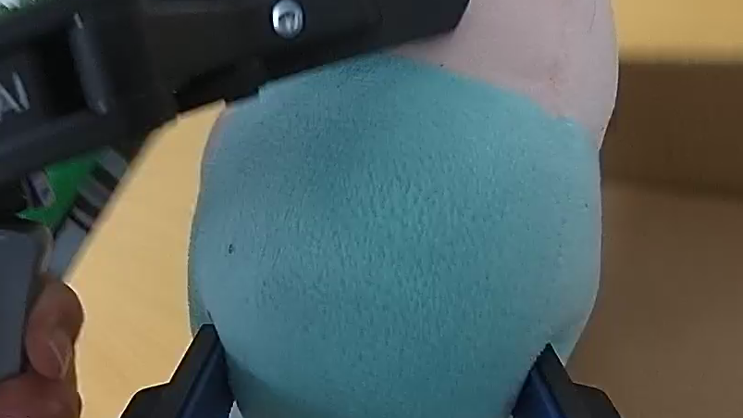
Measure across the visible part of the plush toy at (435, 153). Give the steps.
True span ≈ 7.7 cm
Edge pixels: (213, 133), (598, 168)
Apparent span = √((598 − 213)² + (168 − 133)²) = 387 px
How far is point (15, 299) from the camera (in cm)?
11.0
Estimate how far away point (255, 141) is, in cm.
10.0
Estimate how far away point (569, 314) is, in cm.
10.2
